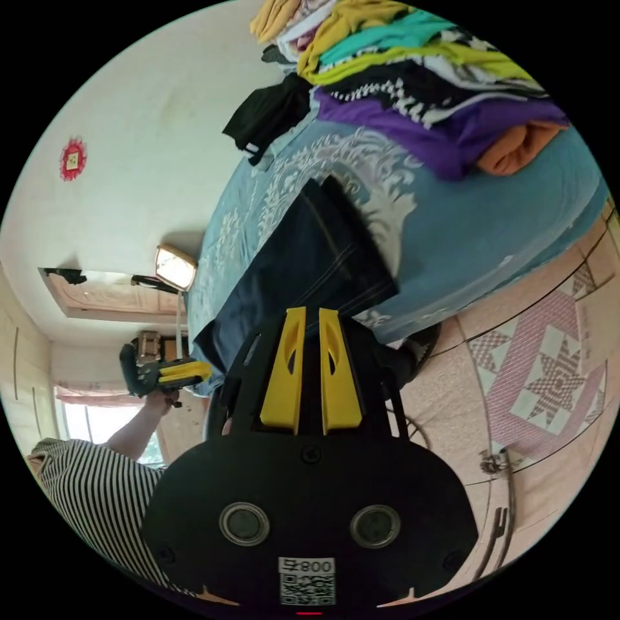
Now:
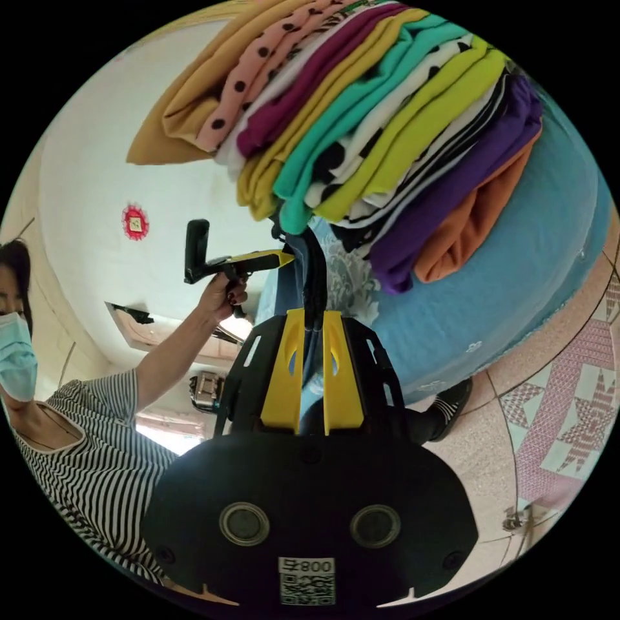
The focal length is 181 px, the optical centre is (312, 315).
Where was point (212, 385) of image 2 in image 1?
[154, 345]
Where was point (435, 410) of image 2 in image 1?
[408, 351]
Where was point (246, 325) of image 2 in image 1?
[186, 267]
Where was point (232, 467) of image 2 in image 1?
on the gripper
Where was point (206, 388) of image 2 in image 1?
[149, 349]
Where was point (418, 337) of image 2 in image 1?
[467, 235]
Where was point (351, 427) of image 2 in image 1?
on the gripper
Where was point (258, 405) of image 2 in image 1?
on the gripper
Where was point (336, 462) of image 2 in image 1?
on the gripper
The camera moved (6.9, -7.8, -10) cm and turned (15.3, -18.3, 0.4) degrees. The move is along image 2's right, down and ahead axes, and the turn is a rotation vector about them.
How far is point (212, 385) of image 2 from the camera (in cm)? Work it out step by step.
In image 1: (154, 345)
Lens distortion: too large to triangulate
Depth by eye ≈ 259.6 cm
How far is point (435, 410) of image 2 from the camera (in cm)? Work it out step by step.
In image 1: (408, 351)
Lens distortion: too large to triangulate
Depth by eye ≈ 49.6 cm
